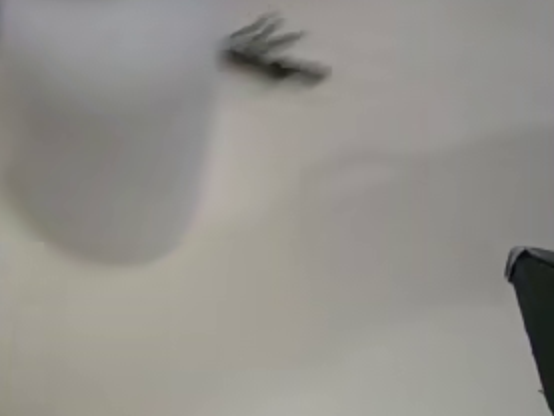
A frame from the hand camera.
Query: what is distance of pixel (369, 303) to the camera
Options: 80 mm | 315 mm | 41 mm | 159 mm
Result: 315 mm
Query: Range to pixel (535, 159)?
Options: 167 mm | 367 mm
Result: 367 mm
Query: From the camera, how far is pixel (3, 227)?
Options: 152 mm | 312 mm
Result: 312 mm
Query: Which object lies further away from the lens, pixel (165, 85) or pixel (111, 293)?
Options: pixel (111, 293) | pixel (165, 85)
Result: pixel (111, 293)
Query: If I'm looking through this camera, how far away is pixel (131, 287)?
Options: 447 mm | 306 mm | 210 mm | 144 mm
Result: 306 mm
